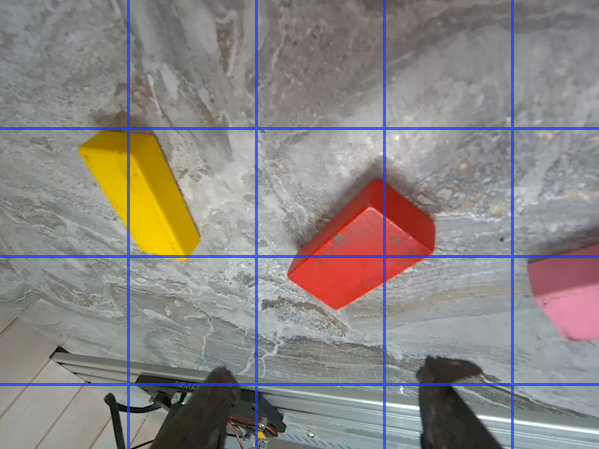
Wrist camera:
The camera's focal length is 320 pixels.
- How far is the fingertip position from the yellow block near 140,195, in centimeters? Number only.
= 10.3
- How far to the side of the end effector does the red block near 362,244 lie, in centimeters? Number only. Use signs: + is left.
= -1.2
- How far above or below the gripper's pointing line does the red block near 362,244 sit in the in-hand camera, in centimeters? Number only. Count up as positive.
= +2.5
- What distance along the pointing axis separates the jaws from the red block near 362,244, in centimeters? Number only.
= 3.5
